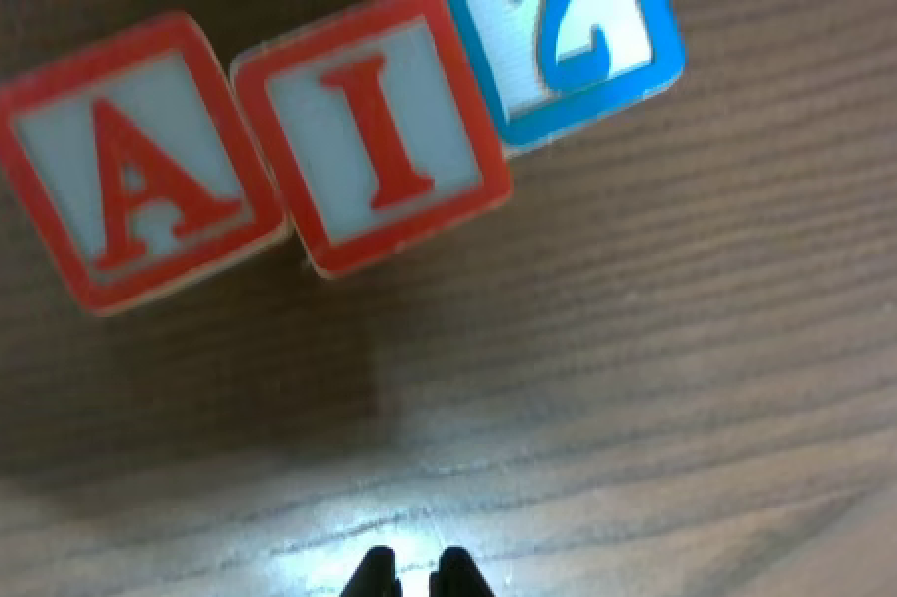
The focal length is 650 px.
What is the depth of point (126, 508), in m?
0.119
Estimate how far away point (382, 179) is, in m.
0.087
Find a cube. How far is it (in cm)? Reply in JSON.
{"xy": [572, 58], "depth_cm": 8.8}
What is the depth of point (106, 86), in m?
0.080
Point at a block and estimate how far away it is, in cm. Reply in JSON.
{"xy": [118, 135], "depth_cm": 8.1}
